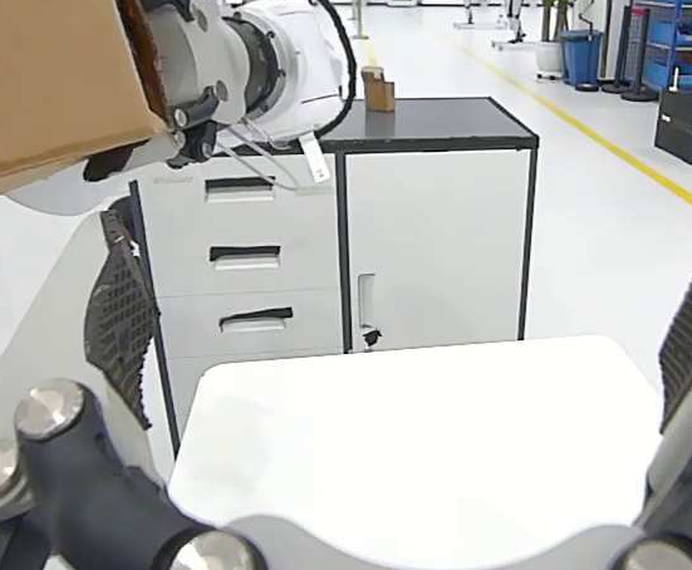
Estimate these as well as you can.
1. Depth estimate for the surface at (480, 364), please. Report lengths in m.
0.850 m
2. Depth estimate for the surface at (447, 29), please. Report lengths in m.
5.788 m
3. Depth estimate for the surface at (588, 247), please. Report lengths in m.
2.501 m
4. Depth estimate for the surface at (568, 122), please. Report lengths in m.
4.208 m
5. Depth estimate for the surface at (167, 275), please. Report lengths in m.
1.196 m
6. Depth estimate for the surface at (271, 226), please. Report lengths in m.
1.153 m
